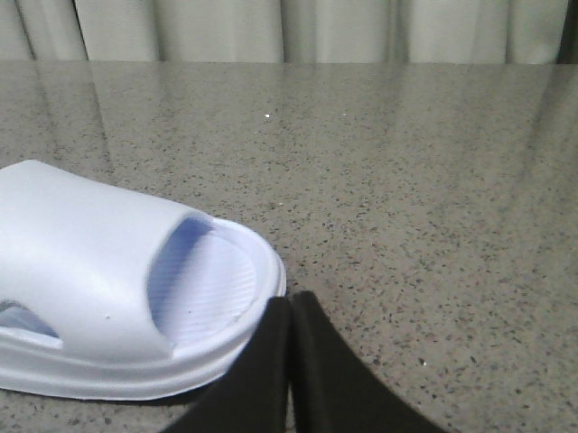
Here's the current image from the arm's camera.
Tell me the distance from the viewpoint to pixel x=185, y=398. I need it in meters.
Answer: 0.163
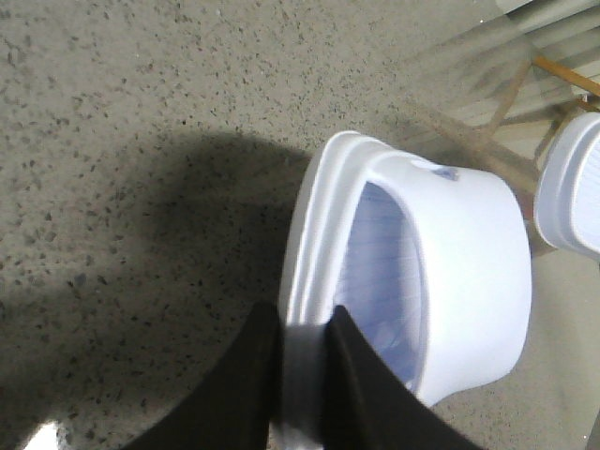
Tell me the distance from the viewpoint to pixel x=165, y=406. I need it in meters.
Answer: 0.156
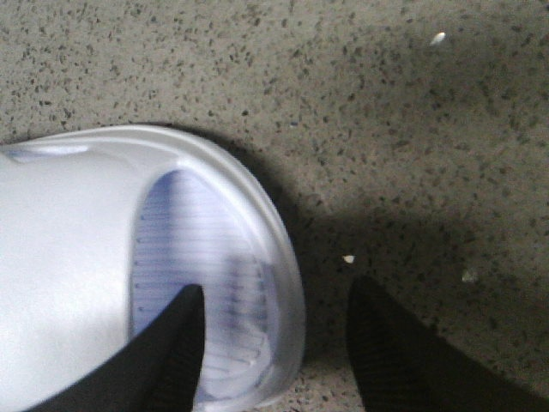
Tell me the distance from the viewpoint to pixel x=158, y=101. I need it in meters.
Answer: 0.169
